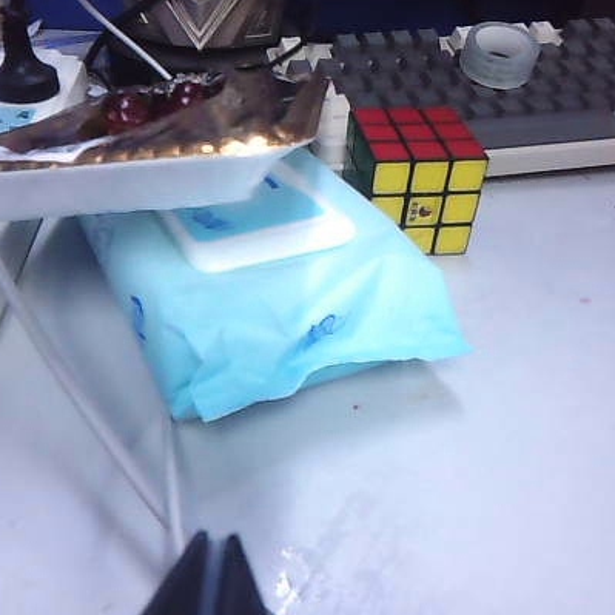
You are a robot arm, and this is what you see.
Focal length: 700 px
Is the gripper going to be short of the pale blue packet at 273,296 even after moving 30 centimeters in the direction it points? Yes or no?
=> No.
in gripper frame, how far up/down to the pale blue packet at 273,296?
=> 5.4 centimeters down.
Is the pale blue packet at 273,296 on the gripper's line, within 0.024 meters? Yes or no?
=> No.
